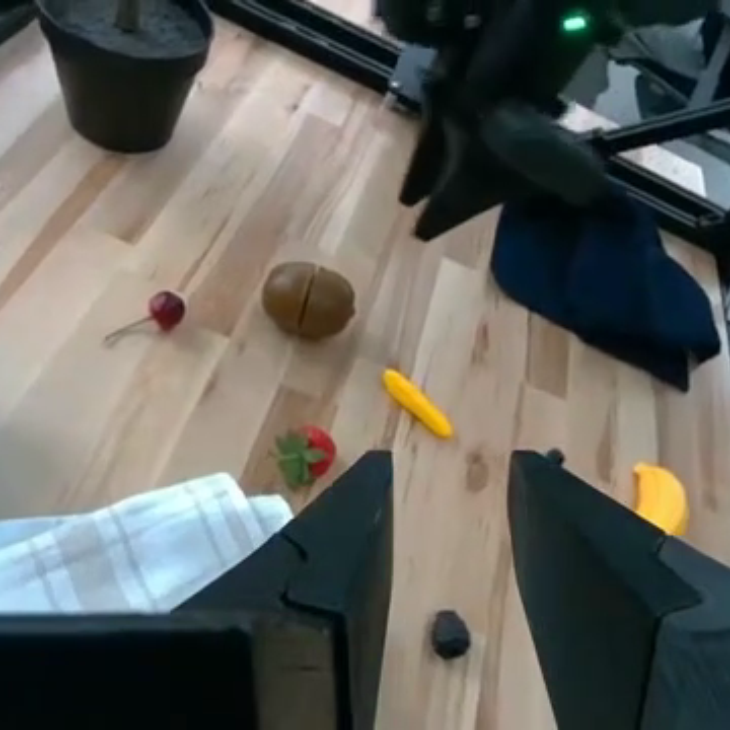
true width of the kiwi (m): 0.064
